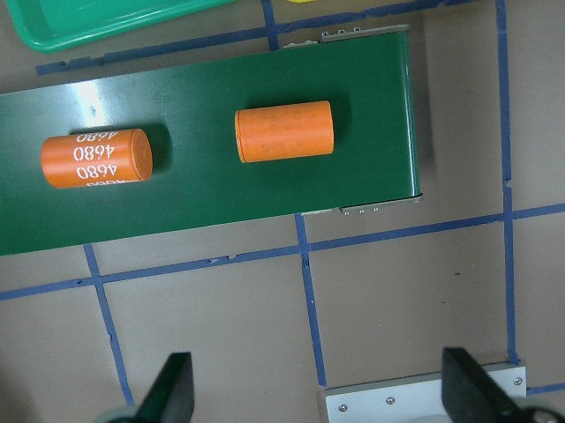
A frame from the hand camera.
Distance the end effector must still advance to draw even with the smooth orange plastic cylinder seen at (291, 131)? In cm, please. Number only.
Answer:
19.9
